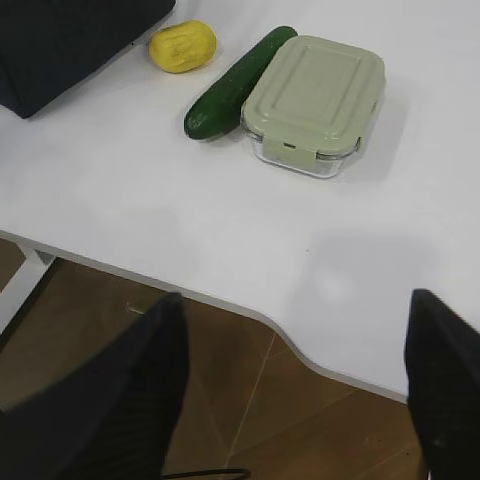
The gap between the jaw tips and the lemon is about 17 inches.
The cucumber is located 14 inches from the end effector's fingertips.
